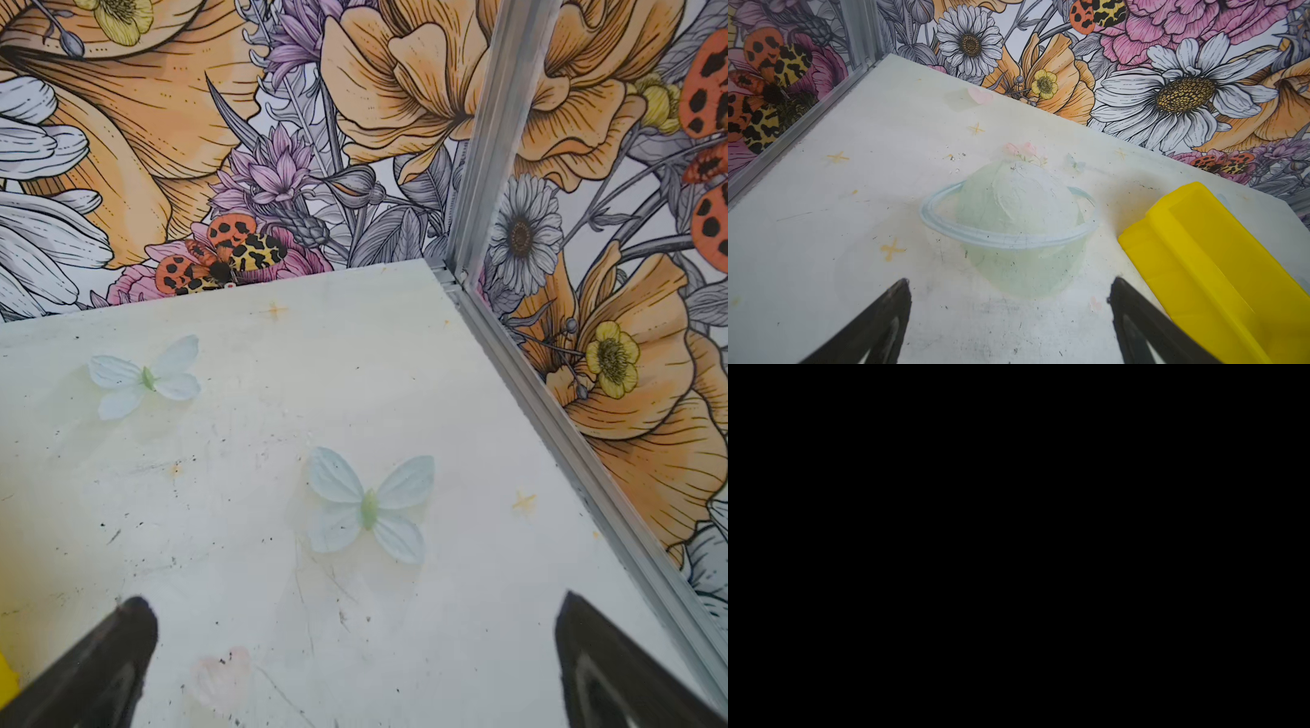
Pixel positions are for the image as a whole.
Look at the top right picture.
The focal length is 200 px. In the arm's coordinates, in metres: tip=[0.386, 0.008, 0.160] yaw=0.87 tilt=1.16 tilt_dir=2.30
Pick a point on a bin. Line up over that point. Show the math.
Bin: pixel (1219, 267)
Spot straight below the gripper: (967, 325)
Gap right in the picture ≈ 0.415 m
Gap up in the picture ≈ 0.078 m
Picture right, in the arm's axes = (cos(yaw), sin(yaw)) = (cos(0.87), sin(0.87)) = (0.645, 0.764)
Picture up, in the arm's axes = (-sin(yaw), cos(yaw)) = (-0.764, 0.645)
Move = gap right × picture right + gap up × picture up = 0.415 × (0.645, 0.764) + 0.078 × (-0.764, 0.645) = (0.208, 0.367) m
Target = tip + move = (0.386, 0.008) + (0.208, 0.367) = (0.594, 0.375) m
Length of the move = √(0.208² + 0.367²) = 0.422 m
Already lined up (within 0.02 m)? 0.422 ≥ 0.02, so no
